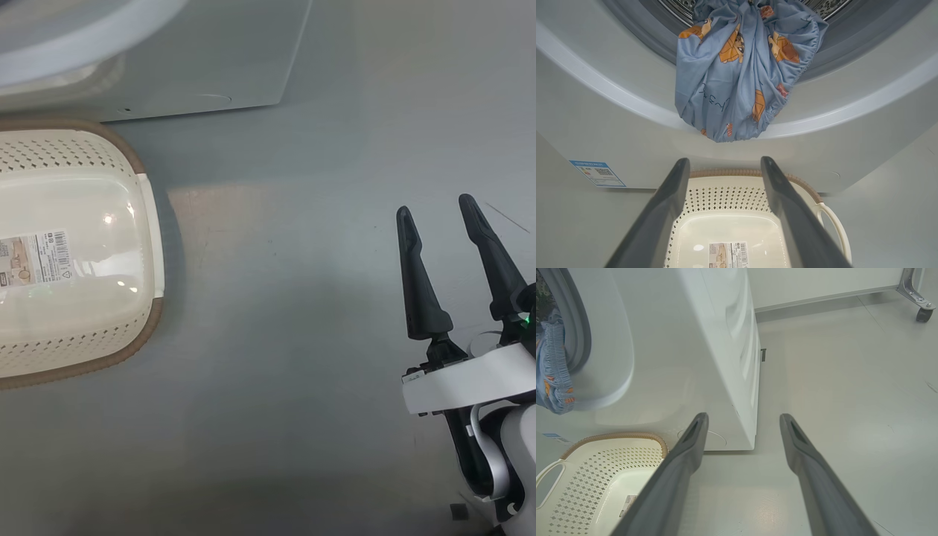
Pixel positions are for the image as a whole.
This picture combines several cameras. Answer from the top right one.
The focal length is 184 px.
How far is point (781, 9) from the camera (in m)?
0.183
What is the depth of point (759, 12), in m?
0.191
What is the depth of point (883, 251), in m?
0.477
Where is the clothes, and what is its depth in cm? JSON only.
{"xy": [740, 74], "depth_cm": 19.1}
